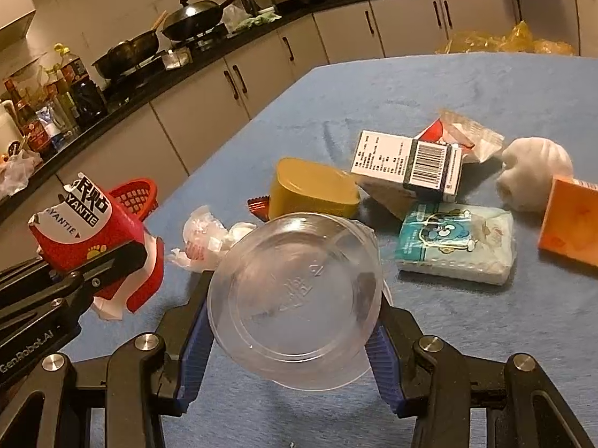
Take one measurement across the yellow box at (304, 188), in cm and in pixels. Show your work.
Physical span ≈ 6.6 cm
Opposite edges: (270, 189), (358, 187)
Span in pixels = √((358 - 270)² + (189 - 187)²) = 88 px
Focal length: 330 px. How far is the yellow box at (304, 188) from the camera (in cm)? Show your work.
Distance from the camera = focal length · physical span / span in pixels = 330 · 6.6 / 88 = 24.8 cm
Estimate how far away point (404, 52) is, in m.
1.521
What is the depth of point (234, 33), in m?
1.467
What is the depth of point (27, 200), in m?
0.683
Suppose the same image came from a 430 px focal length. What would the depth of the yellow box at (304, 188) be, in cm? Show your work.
Distance from the camera = focal length · physical span / span in pixels = 430 · 6.6 / 88 = 32.2 cm
